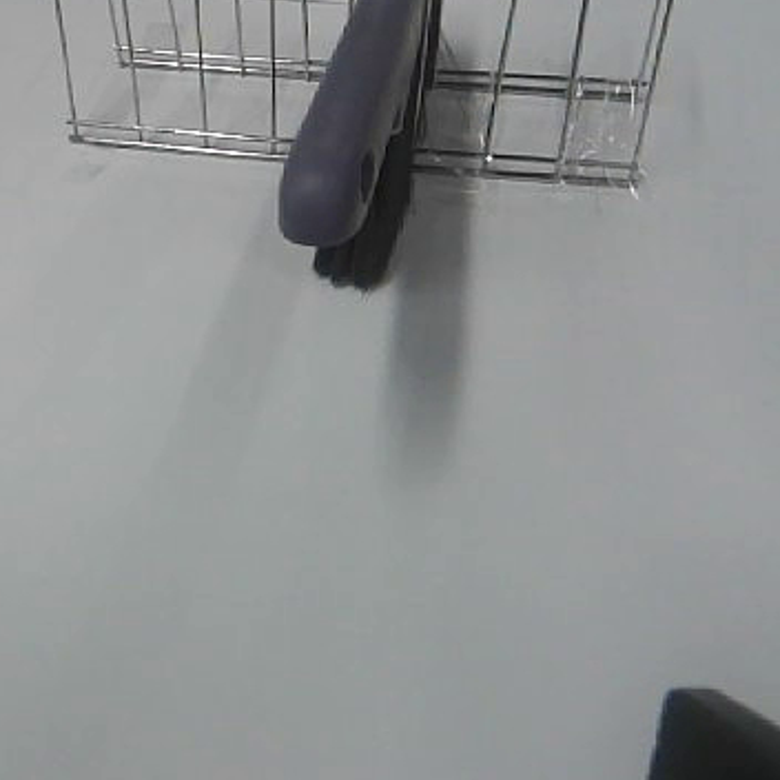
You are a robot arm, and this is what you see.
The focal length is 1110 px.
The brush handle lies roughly 29.5 centimetres from the fingertips.
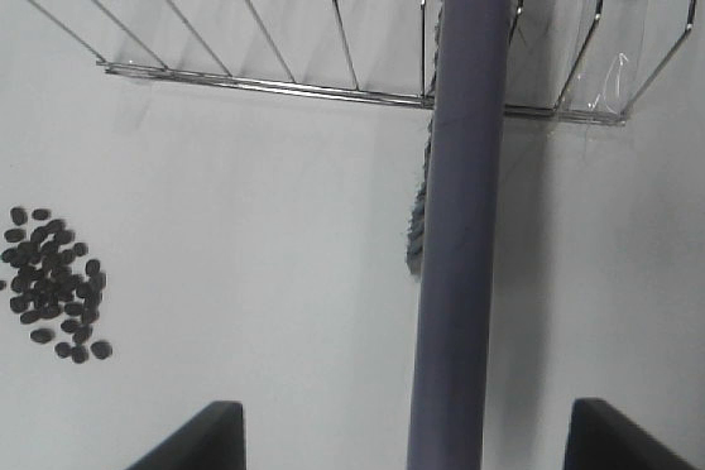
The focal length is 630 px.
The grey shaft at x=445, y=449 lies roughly 9.8 centimetres from the fingertips.
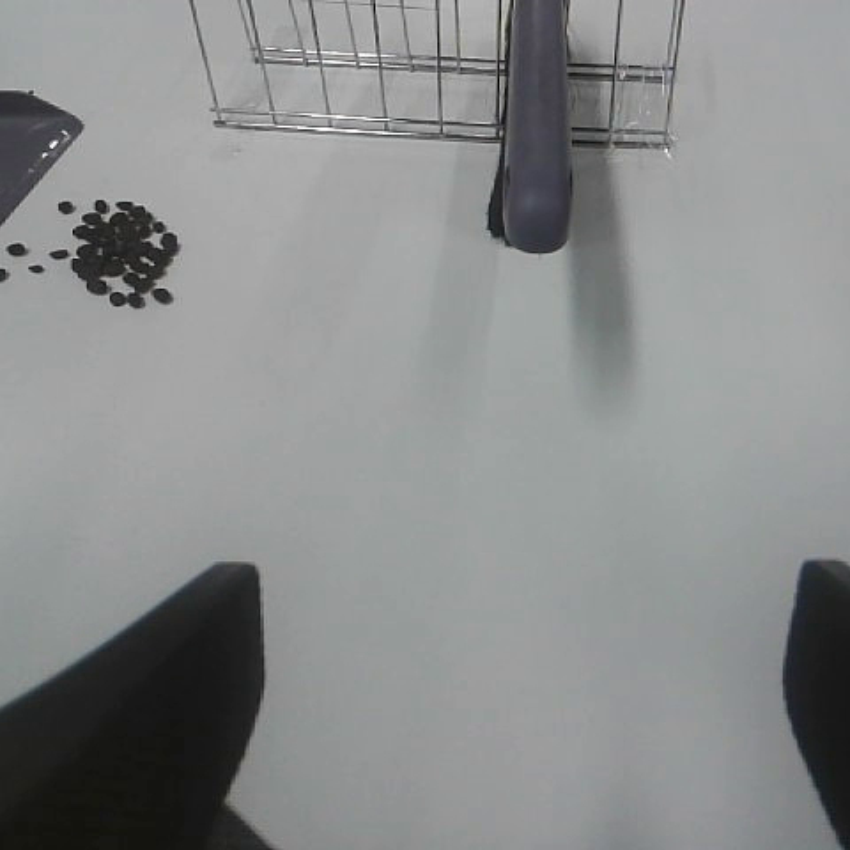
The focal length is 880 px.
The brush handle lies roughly 27.0 centimetres from the fingertips.
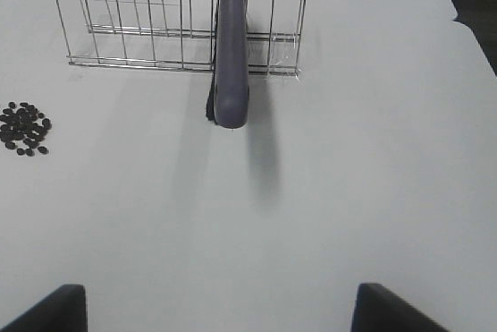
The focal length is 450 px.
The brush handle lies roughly 27.4 centimetres from the fingertips.
